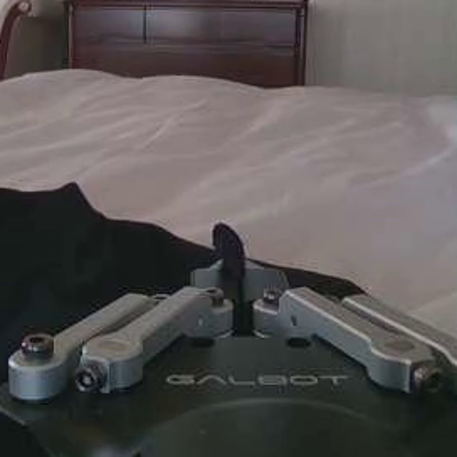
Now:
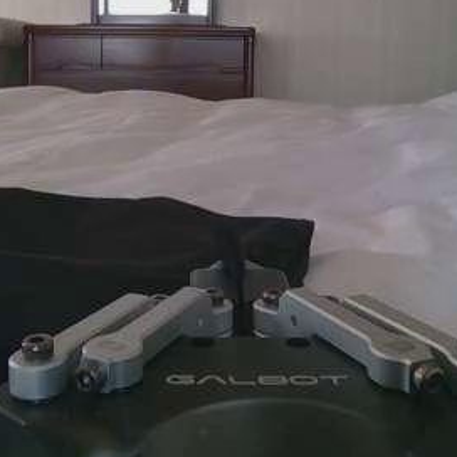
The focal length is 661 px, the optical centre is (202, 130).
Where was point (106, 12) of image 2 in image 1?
out of view
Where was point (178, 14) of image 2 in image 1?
out of view
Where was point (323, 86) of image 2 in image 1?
[380, 61]
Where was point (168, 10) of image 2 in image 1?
out of view
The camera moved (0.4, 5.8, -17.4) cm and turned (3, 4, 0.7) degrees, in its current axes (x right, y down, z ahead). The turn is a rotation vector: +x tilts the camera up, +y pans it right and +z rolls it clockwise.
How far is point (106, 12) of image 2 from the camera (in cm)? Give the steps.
Match in image 1: out of view, so can't triangulate
Depth ≈ 373.3 cm
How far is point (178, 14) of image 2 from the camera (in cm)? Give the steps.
Match in image 1: out of view, so can't triangulate
Depth ≈ 370.7 cm
